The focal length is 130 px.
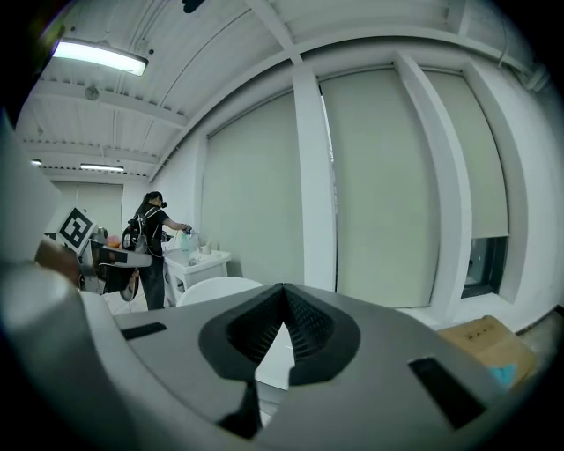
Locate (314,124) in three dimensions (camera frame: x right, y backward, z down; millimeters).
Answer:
(231, -859, -718)

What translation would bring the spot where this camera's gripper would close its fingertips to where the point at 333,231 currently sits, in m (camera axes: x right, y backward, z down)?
(0.346, -0.759, 0.017)

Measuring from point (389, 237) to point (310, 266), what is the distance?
0.59m

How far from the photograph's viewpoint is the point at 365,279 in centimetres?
83.3

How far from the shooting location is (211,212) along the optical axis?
1.51 m

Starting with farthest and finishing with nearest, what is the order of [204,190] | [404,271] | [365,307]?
[204,190], [404,271], [365,307]

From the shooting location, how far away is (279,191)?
3.585 feet

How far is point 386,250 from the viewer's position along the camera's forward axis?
2.518 feet

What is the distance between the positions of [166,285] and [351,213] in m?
2.15

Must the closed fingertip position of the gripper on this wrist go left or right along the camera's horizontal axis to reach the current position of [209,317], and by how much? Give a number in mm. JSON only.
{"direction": "left", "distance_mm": 32}

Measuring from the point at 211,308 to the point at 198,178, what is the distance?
1958 mm

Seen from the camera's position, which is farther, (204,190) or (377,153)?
(204,190)

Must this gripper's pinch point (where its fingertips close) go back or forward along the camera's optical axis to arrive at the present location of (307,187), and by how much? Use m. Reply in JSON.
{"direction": "forward", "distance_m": 0.819}

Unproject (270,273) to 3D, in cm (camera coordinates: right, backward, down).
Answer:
(-11.2, -118.0, 48.6)

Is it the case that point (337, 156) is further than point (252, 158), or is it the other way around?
point (252, 158)

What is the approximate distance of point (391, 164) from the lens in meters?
0.72

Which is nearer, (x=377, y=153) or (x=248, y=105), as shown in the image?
(x=377, y=153)

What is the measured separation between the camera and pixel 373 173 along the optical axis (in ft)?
2.56

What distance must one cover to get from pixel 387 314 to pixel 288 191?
1.05 meters

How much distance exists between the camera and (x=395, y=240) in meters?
0.74

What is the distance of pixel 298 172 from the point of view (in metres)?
1.01

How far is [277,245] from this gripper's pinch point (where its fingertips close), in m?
1.04

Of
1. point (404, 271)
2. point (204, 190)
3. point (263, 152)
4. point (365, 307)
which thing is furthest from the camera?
point (204, 190)

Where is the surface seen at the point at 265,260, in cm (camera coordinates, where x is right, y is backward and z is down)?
(-16.1, -119.7, 36.4)

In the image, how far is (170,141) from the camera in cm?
171.6

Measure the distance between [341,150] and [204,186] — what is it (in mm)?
1608

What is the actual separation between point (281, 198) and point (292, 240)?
0.35 metres
